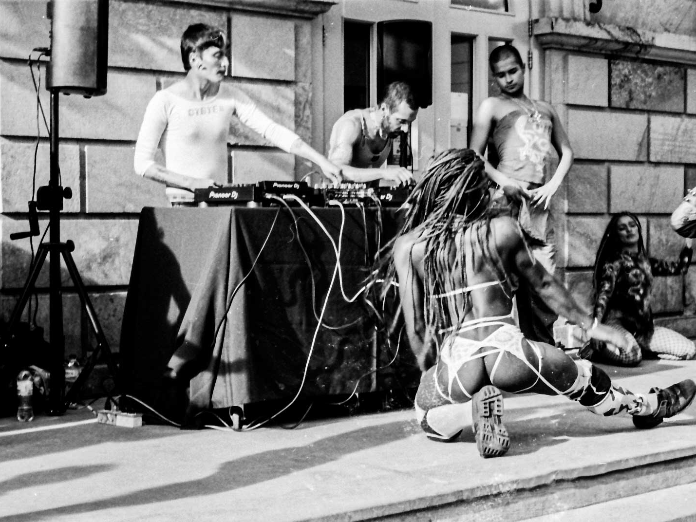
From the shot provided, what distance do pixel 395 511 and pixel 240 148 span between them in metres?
4.19

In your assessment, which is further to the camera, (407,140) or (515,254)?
(407,140)

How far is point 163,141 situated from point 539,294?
7.99 ft

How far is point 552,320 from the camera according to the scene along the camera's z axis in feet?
26.1

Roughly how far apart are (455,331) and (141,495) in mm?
1664

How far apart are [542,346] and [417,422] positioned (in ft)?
3.17

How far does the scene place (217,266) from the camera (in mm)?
5565

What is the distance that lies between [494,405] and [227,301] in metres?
1.47

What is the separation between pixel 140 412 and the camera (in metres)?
5.91

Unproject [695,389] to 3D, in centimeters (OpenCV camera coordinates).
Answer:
(179, 66, 571)

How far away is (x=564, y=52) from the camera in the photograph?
9.69 meters

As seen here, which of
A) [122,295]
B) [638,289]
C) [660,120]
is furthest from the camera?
[660,120]

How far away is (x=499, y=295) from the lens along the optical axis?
5.09 meters

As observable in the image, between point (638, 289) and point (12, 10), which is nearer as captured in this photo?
point (12, 10)

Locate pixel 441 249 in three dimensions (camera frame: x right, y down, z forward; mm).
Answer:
(430, -53, 5081)

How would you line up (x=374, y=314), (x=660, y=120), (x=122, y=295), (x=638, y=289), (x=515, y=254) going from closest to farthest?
1. (x=515, y=254)
2. (x=374, y=314)
3. (x=122, y=295)
4. (x=638, y=289)
5. (x=660, y=120)

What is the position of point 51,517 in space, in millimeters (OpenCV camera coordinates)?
(-1068, 923, 3953)

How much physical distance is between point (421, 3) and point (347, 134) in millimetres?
2638

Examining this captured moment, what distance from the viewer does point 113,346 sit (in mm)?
7306

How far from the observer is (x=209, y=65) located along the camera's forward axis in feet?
20.2

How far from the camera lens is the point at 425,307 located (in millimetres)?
5143

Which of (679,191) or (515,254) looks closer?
(515,254)

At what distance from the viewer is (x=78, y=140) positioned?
7.12m
